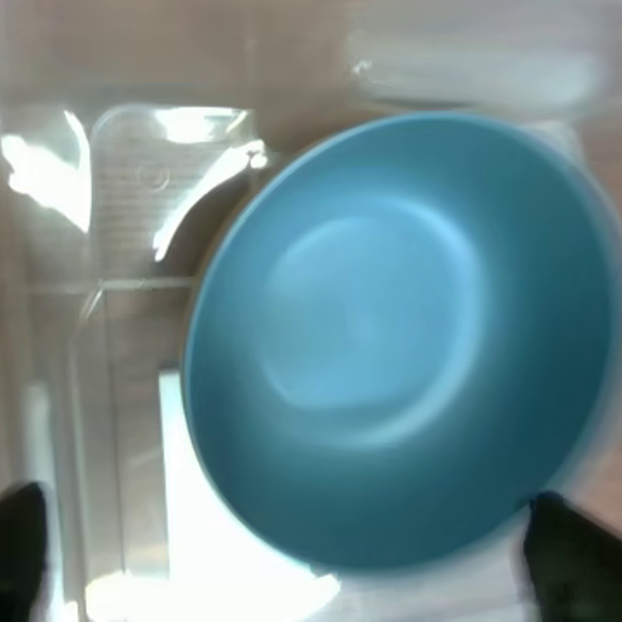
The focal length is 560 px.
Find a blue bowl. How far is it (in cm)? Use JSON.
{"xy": [408, 337], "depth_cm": 27.2}
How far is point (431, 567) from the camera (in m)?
0.22
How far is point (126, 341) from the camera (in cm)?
25.5
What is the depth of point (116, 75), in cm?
23.9
